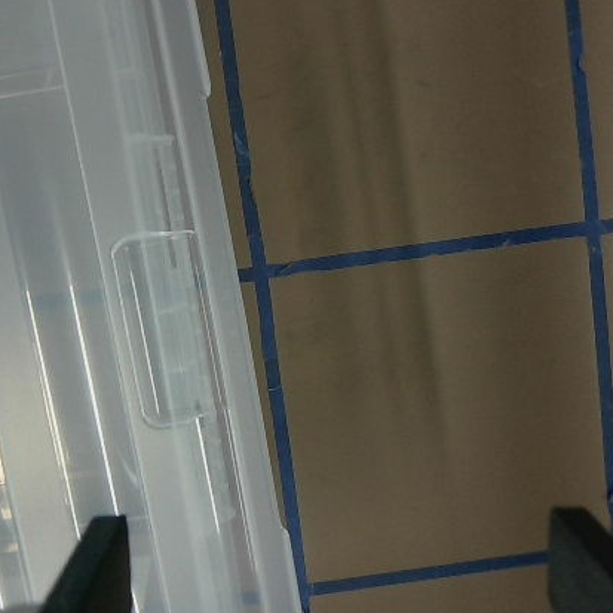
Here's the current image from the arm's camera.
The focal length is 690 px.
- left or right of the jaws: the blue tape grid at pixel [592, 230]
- That's right.
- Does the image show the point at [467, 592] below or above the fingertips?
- In the image, the point at [467, 592] is below the fingertips.
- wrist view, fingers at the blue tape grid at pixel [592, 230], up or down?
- Up from the camera's view.
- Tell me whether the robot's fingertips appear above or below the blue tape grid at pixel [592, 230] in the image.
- The robot's fingertips appear below the blue tape grid at pixel [592, 230] in the image.
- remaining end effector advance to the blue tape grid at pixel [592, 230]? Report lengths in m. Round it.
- Something like 0.34 m.
